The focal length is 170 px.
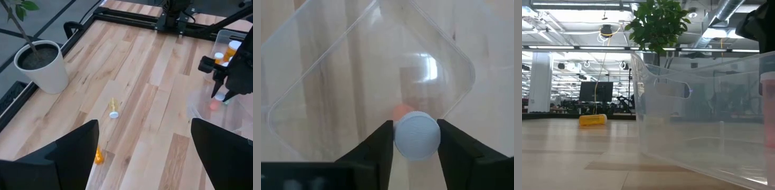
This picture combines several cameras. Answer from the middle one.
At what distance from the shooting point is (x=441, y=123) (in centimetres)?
9.5

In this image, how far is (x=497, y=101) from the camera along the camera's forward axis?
16.3cm

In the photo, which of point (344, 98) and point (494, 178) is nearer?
point (494, 178)

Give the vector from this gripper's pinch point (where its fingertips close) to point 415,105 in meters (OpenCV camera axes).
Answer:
(0.010, -0.009, 0.054)

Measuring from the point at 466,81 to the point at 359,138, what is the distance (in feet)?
0.380

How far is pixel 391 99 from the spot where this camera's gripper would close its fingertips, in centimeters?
5.6

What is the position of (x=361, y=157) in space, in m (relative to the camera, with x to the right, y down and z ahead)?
(-0.009, 0.022, 0.062)

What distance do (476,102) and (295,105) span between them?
0.171 meters

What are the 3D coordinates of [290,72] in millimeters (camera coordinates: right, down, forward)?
(-87, -21, 158)

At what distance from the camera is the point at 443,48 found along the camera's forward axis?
15.9cm

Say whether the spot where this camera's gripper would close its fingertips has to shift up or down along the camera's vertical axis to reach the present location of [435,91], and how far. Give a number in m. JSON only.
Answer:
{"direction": "up", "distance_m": 0.022}

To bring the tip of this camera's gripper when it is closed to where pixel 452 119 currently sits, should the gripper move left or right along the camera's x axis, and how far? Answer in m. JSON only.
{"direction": "right", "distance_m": 0.047}

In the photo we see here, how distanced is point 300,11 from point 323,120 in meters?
0.100

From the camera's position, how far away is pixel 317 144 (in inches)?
6.40

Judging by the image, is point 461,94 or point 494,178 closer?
point 494,178

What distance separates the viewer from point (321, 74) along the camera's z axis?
15.9cm

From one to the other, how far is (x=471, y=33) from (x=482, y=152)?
0.133m

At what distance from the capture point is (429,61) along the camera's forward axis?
0.160 m

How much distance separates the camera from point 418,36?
6.24 inches

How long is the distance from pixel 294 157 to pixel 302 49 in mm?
99

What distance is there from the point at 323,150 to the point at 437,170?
11.2 centimetres

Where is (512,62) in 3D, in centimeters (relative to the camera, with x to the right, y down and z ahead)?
(12.3, -3.2, 16.1)

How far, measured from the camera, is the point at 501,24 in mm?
159

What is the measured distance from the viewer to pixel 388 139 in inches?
3.39

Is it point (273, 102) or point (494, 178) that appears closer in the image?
point (494, 178)
